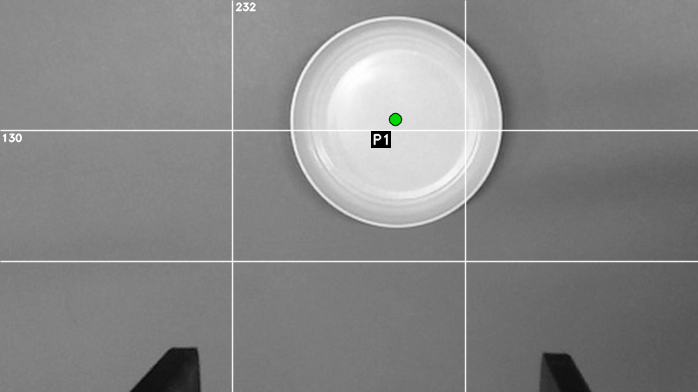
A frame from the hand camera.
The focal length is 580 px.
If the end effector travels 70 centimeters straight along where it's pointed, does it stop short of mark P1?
No.
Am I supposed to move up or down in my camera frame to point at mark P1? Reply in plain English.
For pointing at mark P1, the required shift in the wrist image is up.
